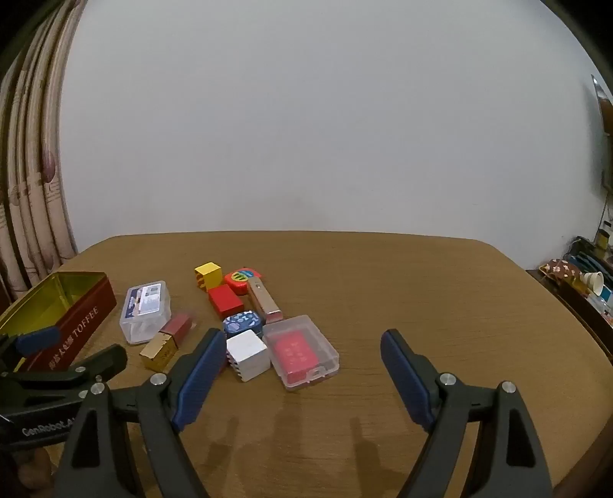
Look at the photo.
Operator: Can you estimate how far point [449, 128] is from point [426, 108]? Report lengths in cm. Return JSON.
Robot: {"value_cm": 8}
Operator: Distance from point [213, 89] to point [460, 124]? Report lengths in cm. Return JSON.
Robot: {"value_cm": 64}
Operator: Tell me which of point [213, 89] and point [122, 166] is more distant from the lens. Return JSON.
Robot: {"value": "point [122, 166]"}
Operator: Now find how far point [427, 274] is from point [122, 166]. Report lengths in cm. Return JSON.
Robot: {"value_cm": 85}
